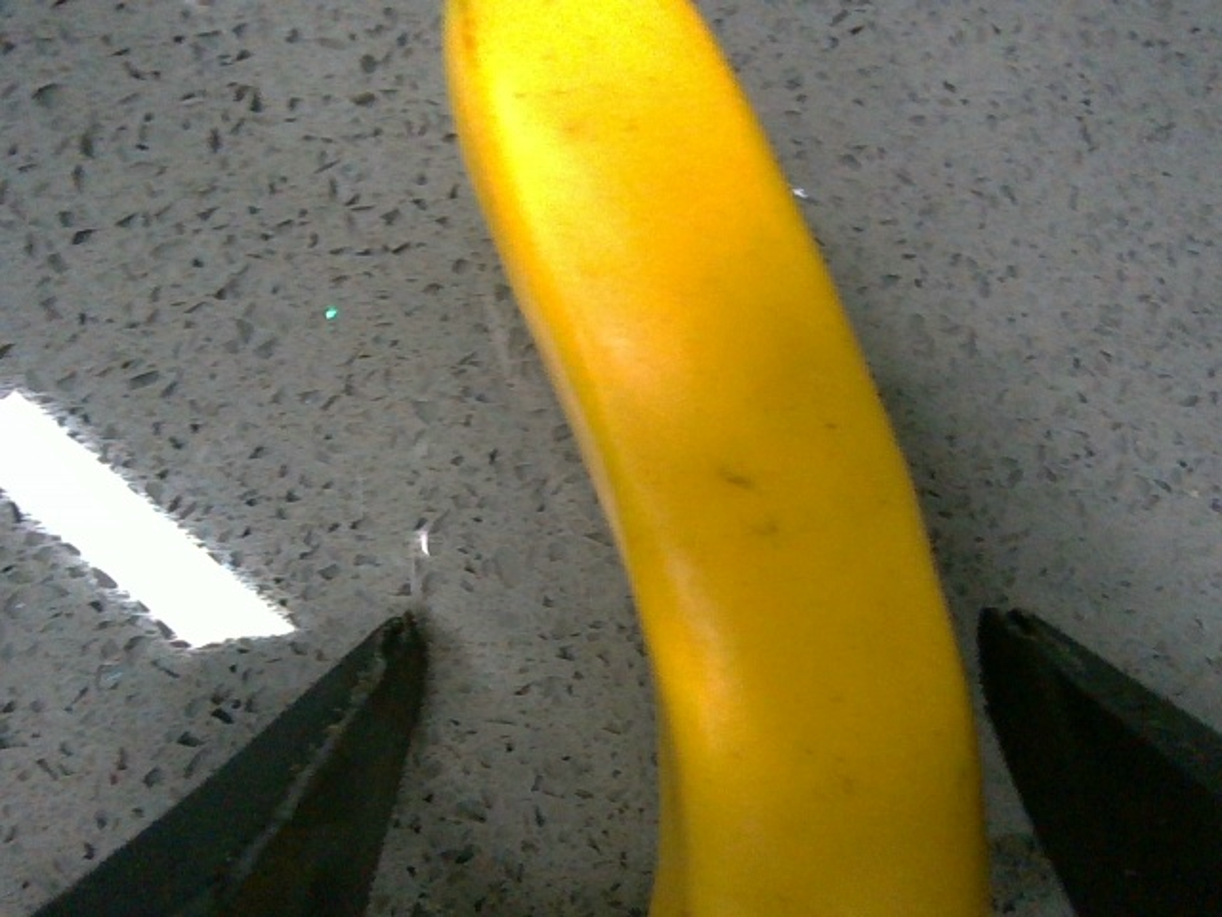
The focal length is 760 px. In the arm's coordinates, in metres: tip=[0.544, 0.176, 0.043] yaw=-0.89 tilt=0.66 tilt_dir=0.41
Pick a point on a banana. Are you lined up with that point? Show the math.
Banana: at (667, 287)
Spot straight below the gripper: (671, 638)
Offset right in the picture ≈ -0.008 m
Offset up in the picture ≈ 0.038 m
Picture right, in the arm's axes = (cos(yaw), sin(yaw)) = (cos(-0.89), sin(-0.89)) = (0.629, -0.777)
Picture up, in the arm's axes = (-sin(yaw), cos(yaw)) = (0.777, 0.629)
Move = offset right × picture right + offset up × picture up = -0.008 × (0.629, -0.777) + 0.038 × (0.777, 0.629) = (0.024, 0.030) m
Goal = tip + move = (0.544, 0.176) + (0.024, 0.030) = (0.568, 0.206) m
Distance to move = √(0.024² + 0.030²) = 0.038 m
Lined up (within 0.02 m)? 0.038 ≥ 0.02, so no
